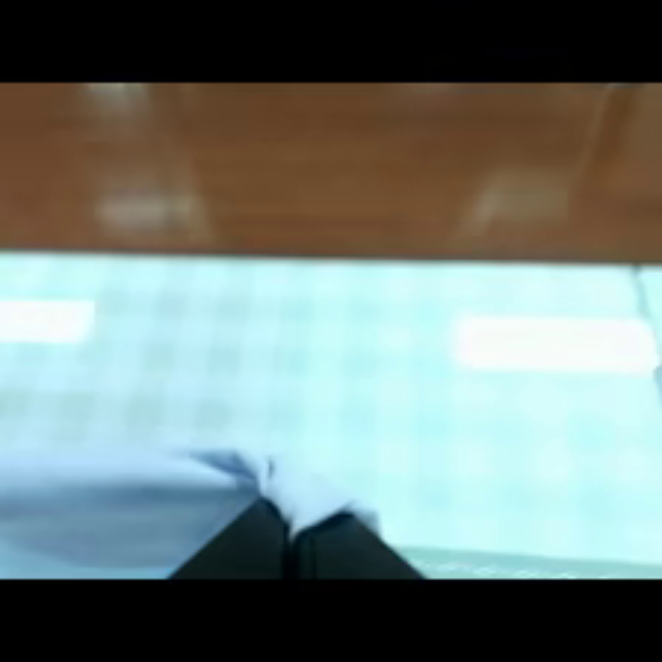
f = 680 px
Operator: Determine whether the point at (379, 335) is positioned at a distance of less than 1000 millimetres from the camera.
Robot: Yes.
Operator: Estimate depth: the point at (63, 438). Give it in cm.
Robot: The point at (63, 438) sits about 75.9 centimetres away.
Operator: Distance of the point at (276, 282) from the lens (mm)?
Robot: 873 millimetres, roughly.
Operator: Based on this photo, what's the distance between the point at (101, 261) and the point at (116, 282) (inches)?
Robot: About 1.8 inches apart.
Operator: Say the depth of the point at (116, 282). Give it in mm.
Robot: Depth: 891 millimetres.
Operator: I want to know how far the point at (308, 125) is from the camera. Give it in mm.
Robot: I'd estimate 973 millimetres.
